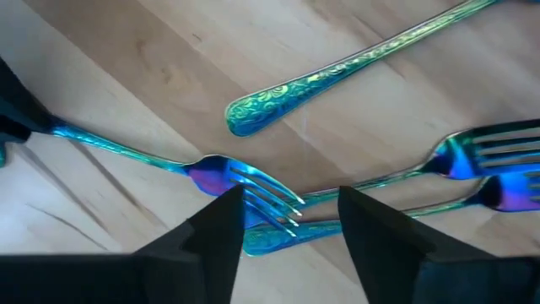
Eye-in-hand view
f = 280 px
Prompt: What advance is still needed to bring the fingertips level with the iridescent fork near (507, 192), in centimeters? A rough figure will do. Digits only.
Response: 1

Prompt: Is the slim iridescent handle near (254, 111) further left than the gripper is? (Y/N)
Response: Y

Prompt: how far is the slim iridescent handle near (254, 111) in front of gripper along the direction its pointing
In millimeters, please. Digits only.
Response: 42

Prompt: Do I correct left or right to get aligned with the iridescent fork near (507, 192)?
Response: right

